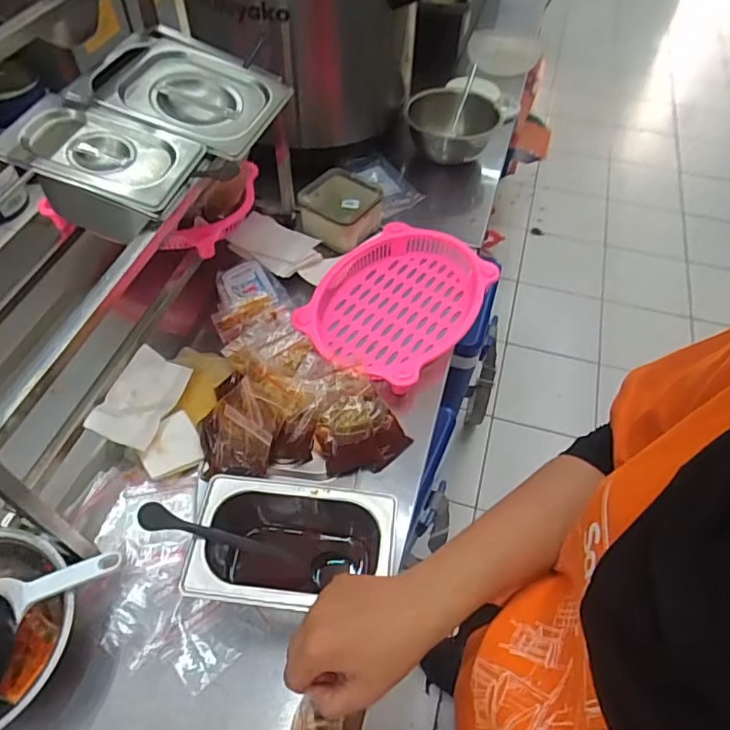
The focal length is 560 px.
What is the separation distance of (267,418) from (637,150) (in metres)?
2.476

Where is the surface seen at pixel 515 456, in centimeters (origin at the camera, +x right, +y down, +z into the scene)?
(42.4, 26.0, 159.4)

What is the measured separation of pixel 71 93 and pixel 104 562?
49.7cm

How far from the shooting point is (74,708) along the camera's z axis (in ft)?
1.667

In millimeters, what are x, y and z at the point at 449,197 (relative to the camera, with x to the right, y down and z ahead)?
(157, -309, 1043)

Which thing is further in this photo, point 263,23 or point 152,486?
point 263,23

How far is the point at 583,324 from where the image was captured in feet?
6.113

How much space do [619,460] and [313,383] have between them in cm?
32.8

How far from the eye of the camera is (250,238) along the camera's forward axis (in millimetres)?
849

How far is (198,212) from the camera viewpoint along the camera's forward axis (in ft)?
2.478

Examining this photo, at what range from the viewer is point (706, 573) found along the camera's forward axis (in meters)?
0.236

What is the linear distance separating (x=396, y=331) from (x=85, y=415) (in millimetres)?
393

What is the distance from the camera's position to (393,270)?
2.772 feet

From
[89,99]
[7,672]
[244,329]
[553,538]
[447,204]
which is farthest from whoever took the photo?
[447,204]

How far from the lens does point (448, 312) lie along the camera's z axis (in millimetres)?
790

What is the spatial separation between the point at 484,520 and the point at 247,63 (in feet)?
1.993

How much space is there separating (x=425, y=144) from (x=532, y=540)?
77.7 cm

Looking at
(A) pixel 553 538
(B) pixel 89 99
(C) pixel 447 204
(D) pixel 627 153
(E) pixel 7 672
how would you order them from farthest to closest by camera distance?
(D) pixel 627 153
(C) pixel 447 204
(B) pixel 89 99
(E) pixel 7 672
(A) pixel 553 538

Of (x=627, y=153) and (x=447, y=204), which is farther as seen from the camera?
(x=627, y=153)

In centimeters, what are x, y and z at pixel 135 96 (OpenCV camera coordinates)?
(-26.2, -30.6, 64.4)

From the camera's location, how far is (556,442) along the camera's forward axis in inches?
63.82

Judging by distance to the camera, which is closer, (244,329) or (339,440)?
(339,440)

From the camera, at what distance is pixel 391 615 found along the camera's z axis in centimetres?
39.8
